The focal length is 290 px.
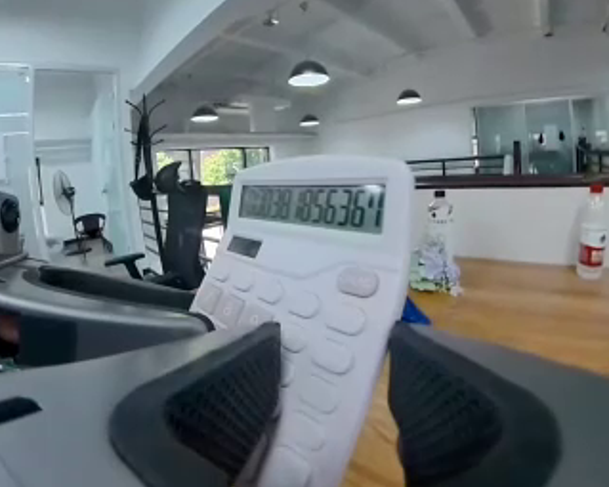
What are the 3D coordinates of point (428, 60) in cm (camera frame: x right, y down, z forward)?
(247.6, -360.3, 464.8)

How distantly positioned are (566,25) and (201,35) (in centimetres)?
572.9

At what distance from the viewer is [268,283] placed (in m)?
0.133

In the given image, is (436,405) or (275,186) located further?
(275,186)

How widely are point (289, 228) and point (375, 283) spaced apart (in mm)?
47

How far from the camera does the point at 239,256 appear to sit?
5.77 inches

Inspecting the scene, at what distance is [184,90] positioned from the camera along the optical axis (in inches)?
189.99

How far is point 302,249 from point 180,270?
1.541m

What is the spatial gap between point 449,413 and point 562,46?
6.169 metres

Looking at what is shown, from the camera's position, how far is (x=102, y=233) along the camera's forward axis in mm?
4153

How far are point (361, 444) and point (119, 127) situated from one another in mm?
3372

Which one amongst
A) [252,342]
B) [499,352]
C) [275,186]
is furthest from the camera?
[275,186]

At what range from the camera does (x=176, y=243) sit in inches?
61.12

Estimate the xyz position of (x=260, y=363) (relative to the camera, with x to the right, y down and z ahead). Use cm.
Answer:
(-1.7, 4.5, 10.8)

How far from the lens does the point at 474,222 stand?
736mm

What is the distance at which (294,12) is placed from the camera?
315.2cm

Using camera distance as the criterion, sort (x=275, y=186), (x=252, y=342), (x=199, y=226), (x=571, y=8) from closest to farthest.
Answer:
(x=252, y=342) → (x=275, y=186) → (x=199, y=226) → (x=571, y=8)

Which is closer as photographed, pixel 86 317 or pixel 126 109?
pixel 86 317

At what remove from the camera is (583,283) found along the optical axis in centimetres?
49.6

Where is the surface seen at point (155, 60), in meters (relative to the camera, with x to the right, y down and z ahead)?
(-1.373, -1.561, 2.089)

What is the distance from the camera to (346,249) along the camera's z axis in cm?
11.9

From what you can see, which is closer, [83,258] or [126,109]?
[126,109]

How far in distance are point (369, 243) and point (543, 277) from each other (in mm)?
713
